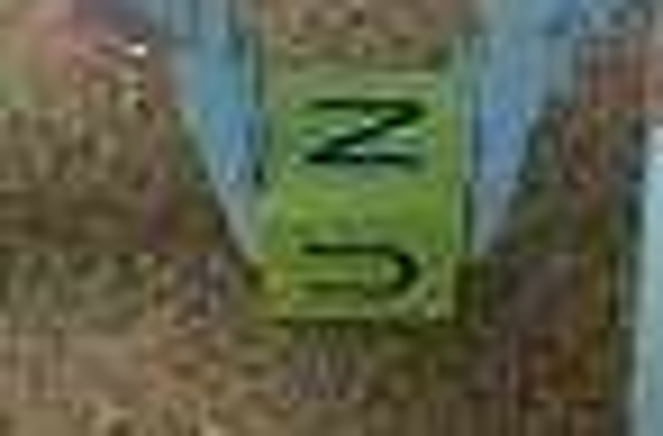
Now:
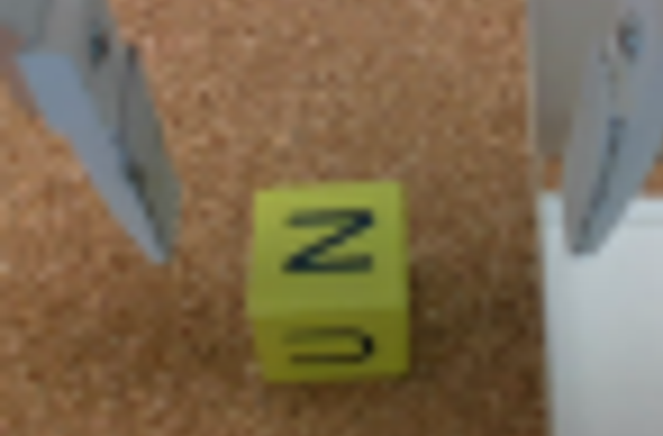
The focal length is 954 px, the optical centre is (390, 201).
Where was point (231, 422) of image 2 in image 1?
[246, 312]
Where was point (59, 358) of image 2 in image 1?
[58, 210]
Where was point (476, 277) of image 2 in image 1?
[565, 187]
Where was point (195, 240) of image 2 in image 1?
hidden
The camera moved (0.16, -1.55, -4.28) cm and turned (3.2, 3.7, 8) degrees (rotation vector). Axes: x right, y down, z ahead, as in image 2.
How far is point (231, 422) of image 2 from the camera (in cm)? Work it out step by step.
In image 1: (246, 312)
Lens distortion: small
Corrected for the turn = (246, 312) rotated by (-3.2, -3.7, -8) degrees = (202, 392)
Parallax in y = 392 - 422 = -30 px
Pixels from centre = 392 - 201 = 191 px
Depth = (focal length * move down - pixels from centre * move ahead) / parallax = (954 * (-1.55) - 191 * (-4.28)) / (-30) = (-1478.7 - (-817.48)) / (-30) = -661.22 / (-30) = 22.0 cm
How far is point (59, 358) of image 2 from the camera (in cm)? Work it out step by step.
In image 1: (58, 210)
Lens distortion: small
Corrected for the turn = (58, 210) rotated by (-3.2, -3.7, -8) degrees = (-5, 316)
Parallax in x = -5 - 59 = -64 px
Pixels from centre = -5 - 390 = -395 px
Depth = (focal length * move right - pixels from centre * move ahead) / parallax = (954 * 0.16 - (-395) * (-4.28)) / (-64) = (152.64 - 1690.6) / (-64) = -1537.96 / (-64) = 24.0 cm
